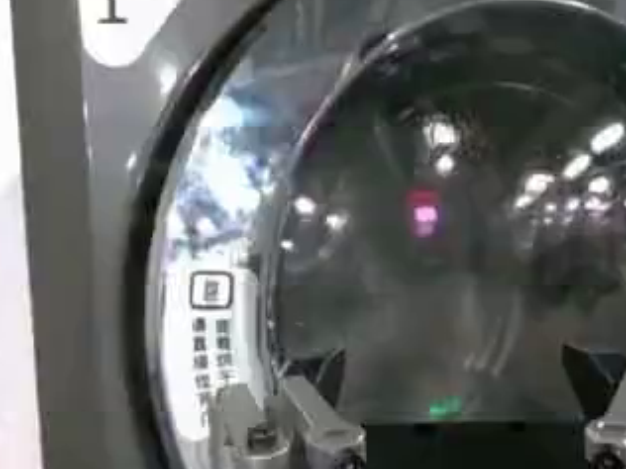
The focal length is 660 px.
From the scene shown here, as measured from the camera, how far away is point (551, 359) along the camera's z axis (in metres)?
0.50

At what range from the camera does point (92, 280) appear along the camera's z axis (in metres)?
0.43

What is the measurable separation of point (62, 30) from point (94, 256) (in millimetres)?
143

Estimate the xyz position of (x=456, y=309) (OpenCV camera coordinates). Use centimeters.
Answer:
(11.1, 5.8, 49.2)

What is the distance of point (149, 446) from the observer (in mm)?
431

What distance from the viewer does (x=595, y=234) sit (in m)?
0.51

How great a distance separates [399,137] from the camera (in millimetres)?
486

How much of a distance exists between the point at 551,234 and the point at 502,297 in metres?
0.07

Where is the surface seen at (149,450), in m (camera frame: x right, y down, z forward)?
(-0.097, 0.133, 0.431)

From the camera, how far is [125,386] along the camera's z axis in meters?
0.43

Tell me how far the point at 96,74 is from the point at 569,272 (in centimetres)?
37.2

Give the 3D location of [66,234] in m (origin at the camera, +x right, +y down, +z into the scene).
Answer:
(-0.150, -0.001, 0.440)

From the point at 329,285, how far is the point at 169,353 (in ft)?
0.39

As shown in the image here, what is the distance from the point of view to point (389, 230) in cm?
48.4

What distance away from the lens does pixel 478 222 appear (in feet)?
1.63

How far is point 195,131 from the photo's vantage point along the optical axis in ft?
1.40

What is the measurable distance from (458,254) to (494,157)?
0.08m

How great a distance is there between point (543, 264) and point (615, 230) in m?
0.07
